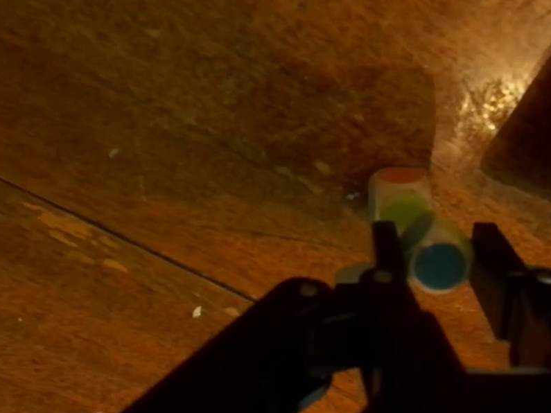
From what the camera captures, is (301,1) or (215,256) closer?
(301,1)

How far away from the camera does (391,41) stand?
16.7cm

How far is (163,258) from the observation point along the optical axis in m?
0.20

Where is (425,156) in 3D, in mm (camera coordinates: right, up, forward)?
(56, 19, 184)

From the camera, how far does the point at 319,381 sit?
0.12 metres

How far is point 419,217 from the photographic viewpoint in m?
0.16

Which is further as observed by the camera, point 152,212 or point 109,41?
point 152,212

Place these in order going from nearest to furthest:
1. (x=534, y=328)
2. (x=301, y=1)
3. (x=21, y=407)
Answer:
(x=534, y=328) < (x=301, y=1) < (x=21, y=407)

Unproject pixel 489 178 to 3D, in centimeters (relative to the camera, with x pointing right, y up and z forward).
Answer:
(8.2, 1.1, 18.7)

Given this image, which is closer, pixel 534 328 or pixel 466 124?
pixel 534 328

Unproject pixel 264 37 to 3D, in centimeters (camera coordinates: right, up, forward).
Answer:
(-0.3, 5.5, 16.8)

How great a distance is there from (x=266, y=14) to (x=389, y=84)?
1.87 inches

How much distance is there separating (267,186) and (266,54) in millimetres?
48

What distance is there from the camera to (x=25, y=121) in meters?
0.18

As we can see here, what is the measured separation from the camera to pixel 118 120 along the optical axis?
0.18 metres

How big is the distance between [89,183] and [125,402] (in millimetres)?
105

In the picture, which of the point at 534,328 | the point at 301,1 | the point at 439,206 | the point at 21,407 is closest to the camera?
the point at 534,328

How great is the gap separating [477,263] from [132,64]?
128mm

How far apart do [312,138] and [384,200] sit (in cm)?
3.4

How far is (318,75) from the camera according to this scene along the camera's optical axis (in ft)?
0.57

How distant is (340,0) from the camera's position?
0.16 meters

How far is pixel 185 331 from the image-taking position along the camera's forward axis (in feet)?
0.72

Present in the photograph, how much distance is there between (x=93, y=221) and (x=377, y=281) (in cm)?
12.0
